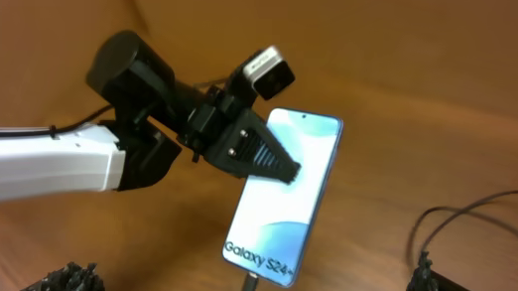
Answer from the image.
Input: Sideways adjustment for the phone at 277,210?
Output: 0.020 m right
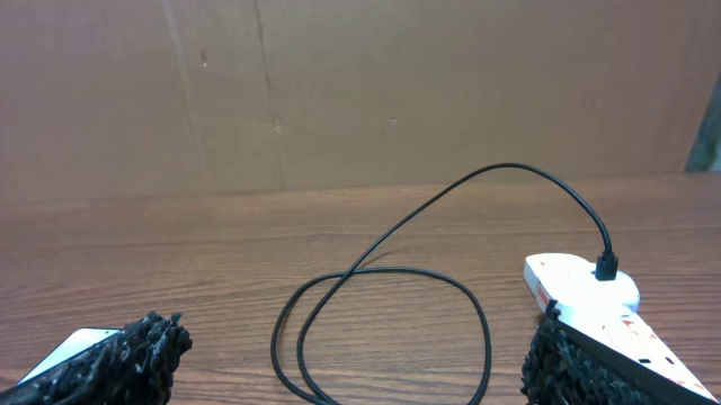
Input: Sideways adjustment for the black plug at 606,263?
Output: 0.192 m right
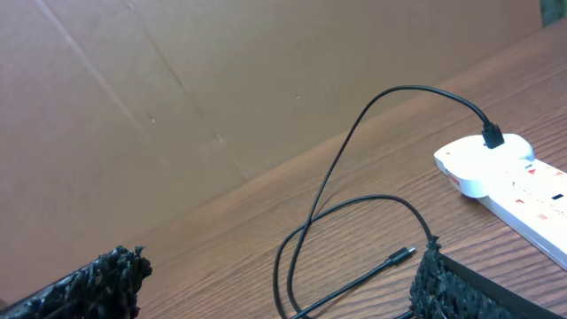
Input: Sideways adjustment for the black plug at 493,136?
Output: 0.199 m right
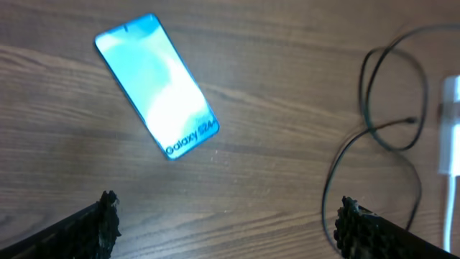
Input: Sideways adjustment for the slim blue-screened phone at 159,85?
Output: 0.082 m left
